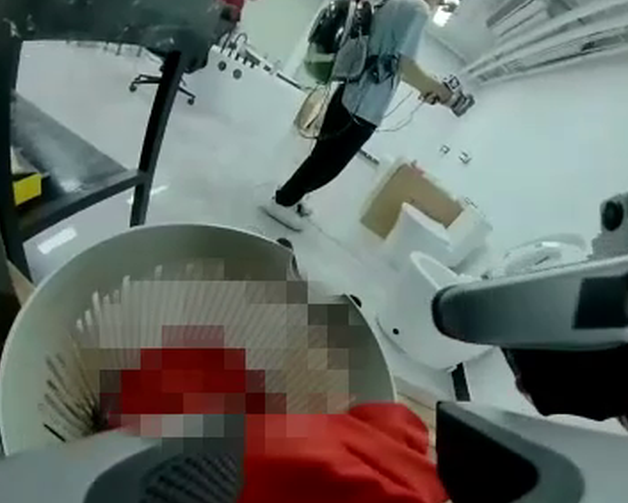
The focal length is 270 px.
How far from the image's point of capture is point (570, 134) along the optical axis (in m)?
1.490

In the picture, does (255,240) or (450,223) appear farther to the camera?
(450,223)

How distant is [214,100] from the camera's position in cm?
261.1

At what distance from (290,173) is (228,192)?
88.8 centimetres

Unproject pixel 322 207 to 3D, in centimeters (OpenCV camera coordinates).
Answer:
(6.9, -36.3, 218.0)

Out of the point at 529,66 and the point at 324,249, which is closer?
the point at 324,249

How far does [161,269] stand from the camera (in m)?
0.298

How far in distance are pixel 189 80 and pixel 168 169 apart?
169.4cm

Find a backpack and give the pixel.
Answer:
(356, 70)

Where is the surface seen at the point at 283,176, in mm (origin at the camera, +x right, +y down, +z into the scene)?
(-257, -628, 2247)

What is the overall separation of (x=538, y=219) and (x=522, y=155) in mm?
929

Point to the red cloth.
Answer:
[324, 479]

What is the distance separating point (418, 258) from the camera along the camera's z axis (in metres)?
1.275

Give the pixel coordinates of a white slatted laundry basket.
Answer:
[48,343]

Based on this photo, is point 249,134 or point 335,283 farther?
point 249,134

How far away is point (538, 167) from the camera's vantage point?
1697 millimetres

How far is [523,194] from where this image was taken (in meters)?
1.719

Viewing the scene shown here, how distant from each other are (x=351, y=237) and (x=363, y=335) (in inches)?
68.30

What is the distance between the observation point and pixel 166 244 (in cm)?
28.9

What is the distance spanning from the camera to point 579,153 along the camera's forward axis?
52.29 inches
